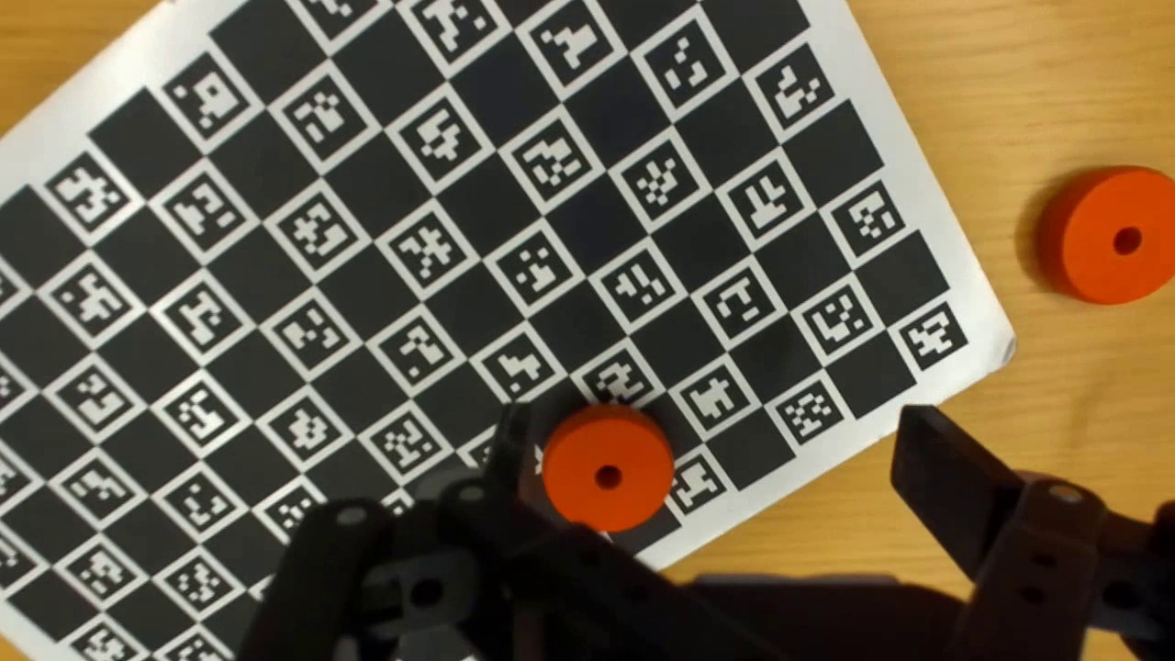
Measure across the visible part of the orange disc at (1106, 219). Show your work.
Actual size ≈ 3.6 cm
Edges: (1106, 169), (1106, 303)
Apparent size = 303 - 169 = 134 px
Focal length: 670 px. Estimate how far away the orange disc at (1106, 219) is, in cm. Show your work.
Depth = focal length × actual size / apparent size = 670 × 3.6 / 134 = 18.0 cm
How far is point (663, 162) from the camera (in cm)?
17.3
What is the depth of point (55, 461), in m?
0.192
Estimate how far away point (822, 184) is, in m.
0.176
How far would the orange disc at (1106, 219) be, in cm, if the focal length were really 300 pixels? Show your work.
Depth = focal length × actual size / apparent size = 300 × 3.6 / 134 = 8.1 cm
